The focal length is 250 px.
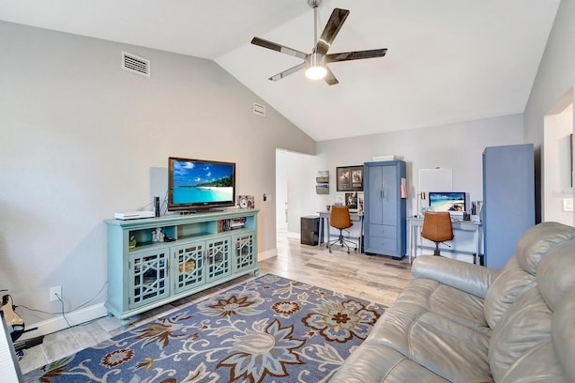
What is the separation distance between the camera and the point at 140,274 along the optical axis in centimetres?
235

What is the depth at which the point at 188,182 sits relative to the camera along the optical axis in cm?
295

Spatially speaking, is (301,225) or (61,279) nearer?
(61,279)

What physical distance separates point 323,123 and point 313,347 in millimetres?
3962

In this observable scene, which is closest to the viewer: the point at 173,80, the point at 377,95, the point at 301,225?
the point at 173,80

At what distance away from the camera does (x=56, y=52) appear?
7.28ft

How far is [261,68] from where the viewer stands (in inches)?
139

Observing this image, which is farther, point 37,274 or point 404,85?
point 404,85

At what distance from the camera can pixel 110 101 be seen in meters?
2.52

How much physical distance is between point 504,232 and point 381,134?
265 centimetres

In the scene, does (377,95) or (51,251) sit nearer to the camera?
(51,251)

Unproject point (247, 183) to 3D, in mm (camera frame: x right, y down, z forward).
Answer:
(-663, -127, 4038)

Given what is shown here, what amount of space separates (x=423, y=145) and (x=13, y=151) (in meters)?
5.36

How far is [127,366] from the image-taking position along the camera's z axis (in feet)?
5.66

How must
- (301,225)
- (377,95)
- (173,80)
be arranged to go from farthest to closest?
(301,225) → (377,95) → (173,80)

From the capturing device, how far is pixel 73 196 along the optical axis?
230 cm

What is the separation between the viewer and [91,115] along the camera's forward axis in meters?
2.40

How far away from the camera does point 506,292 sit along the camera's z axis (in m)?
1.39

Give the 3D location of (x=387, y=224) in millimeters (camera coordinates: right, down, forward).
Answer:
(1789, 599, 4434)

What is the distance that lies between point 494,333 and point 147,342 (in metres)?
2.36

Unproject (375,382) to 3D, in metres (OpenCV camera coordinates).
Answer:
(0.35, 0.75, 0.97)

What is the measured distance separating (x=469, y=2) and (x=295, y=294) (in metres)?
3.32

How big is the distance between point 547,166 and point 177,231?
13.4 ft
